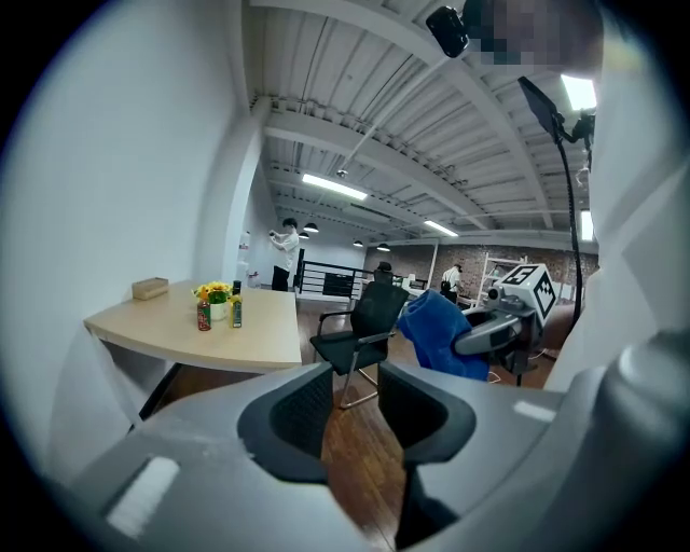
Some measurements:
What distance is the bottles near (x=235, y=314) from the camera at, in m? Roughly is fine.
Roughly 0.59 m from the viewpoint.
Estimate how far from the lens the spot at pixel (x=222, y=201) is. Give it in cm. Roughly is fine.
The spot at pixel (x=222, y=201) sits about 130 cm away.
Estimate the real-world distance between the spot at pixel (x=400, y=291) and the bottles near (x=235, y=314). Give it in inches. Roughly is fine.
Roughly 43 in.
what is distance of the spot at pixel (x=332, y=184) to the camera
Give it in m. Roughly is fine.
The depth is 2.51 m.
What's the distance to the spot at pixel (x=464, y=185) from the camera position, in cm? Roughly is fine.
Depth: 243 cm.
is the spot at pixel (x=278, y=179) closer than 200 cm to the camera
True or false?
false
